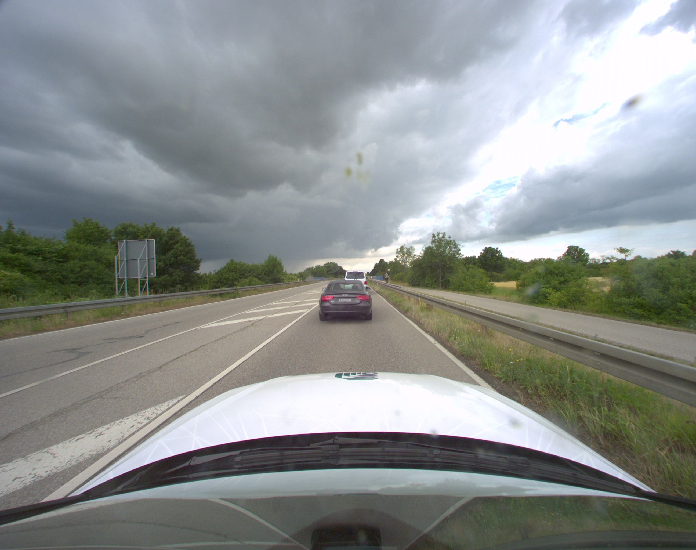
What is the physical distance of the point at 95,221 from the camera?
84.7 feet

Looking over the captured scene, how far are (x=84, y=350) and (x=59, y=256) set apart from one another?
20.8m

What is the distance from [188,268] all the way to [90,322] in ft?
74.8

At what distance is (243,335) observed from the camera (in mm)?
6784

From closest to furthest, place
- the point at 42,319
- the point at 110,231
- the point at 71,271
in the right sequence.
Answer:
the point at 42,319 → the point at 71,271 → the point at 110,231

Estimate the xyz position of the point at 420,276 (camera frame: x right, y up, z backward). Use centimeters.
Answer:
(888, -39, -3411)

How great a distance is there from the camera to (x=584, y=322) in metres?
8.01

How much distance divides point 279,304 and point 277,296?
6.59 meters

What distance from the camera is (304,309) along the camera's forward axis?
474 inches

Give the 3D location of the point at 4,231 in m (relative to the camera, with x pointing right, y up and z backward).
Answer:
(-24.59, 2.96, -18.38)

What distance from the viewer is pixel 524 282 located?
49.4 ft

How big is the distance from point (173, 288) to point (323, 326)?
26461mm

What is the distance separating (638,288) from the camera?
346 inches

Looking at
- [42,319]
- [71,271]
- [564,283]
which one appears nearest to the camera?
[42,319]

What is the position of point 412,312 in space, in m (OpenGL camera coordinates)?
(2.23, -1.42, -9.68)

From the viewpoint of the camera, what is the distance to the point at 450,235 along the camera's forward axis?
2793 centimetres

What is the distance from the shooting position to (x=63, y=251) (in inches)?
747

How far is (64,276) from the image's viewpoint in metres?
18.1

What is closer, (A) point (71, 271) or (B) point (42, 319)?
(B) point (42, 319)

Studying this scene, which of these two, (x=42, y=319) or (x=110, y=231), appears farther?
(x=110, y=231)

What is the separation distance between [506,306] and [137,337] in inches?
555

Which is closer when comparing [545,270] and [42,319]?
[42,319]

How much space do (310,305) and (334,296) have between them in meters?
5.84
